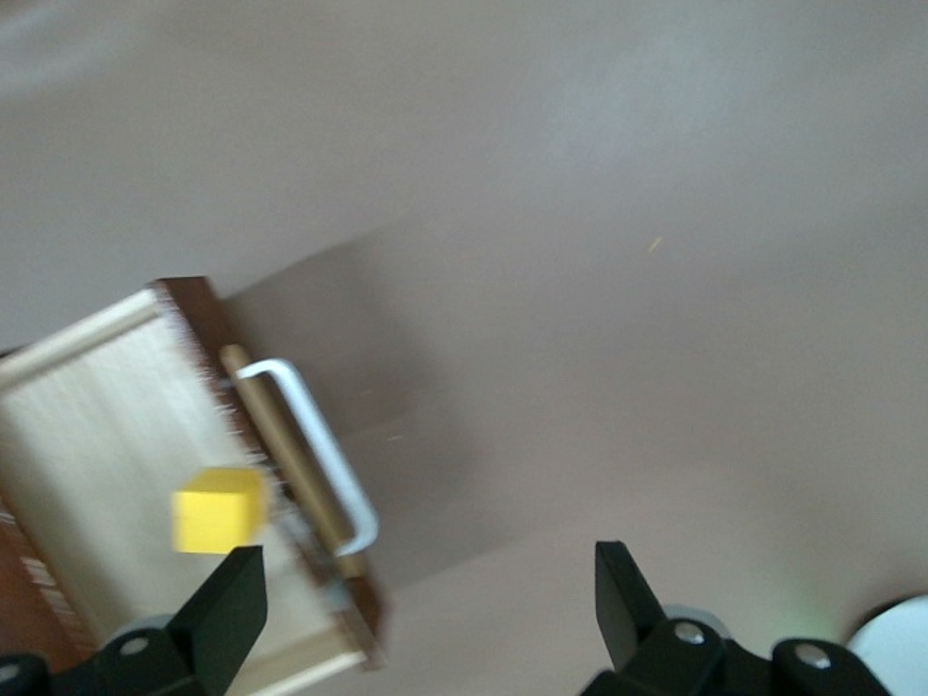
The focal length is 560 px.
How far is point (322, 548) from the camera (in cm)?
41.2
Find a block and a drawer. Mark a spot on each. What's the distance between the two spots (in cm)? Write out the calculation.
Block: at (219, 511), depth: about 42.1 cm
Drawer: at (86, 435), depth: about 45.6 cm
Gap in the image plane: about 13.6 cm
Depth gap = 45.6 - 42.1 = 3.5 cm
Total distance = sqrt(gap in the image plane^2 + depth gap^2) = sqrt(13.6^2 + 3.5^2) = 14.0 cm
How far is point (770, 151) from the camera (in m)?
0.506
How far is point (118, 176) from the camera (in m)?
0.526
